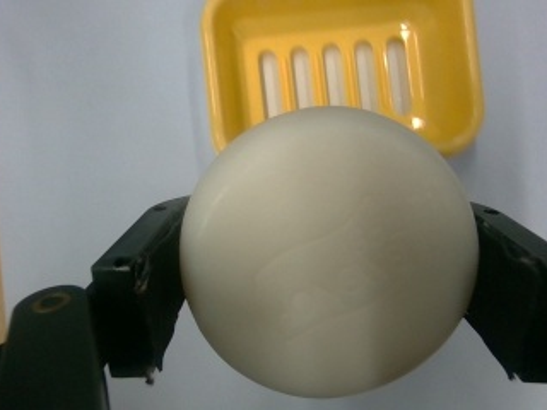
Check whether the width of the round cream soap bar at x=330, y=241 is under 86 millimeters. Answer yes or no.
yes
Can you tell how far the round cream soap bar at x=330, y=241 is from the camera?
Close to 65 millimeters.
